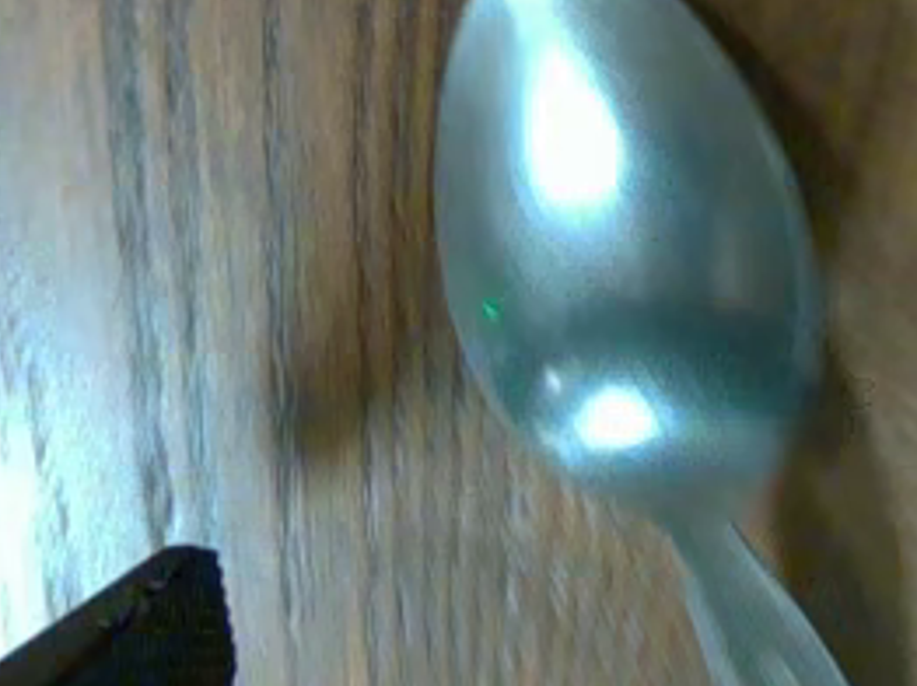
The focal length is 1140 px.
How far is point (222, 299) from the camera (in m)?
0.096
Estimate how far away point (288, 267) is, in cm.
9.6
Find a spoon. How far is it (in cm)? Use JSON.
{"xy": [628, 257], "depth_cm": 8.8}
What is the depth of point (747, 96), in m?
0.089
